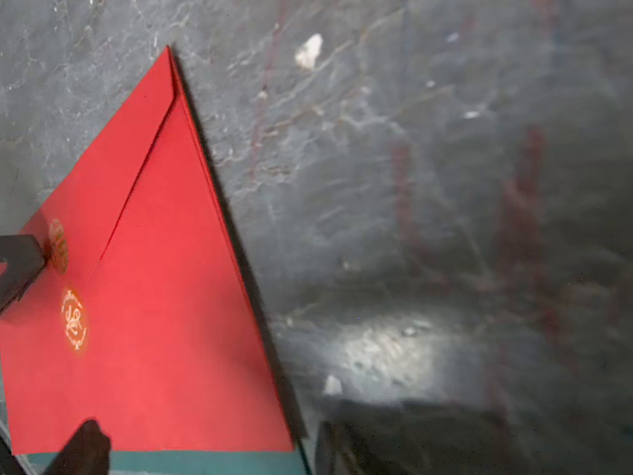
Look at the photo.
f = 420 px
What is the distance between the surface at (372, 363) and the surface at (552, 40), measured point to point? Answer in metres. 0.062 metres
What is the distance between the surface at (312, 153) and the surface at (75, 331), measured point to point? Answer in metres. 0.141 metres
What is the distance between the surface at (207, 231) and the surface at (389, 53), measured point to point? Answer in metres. 0.064 metres
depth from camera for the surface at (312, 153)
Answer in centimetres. 9.6 centimetres
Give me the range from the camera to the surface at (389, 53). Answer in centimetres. 8.3 centimetres
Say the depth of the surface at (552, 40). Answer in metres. 0.071 metres
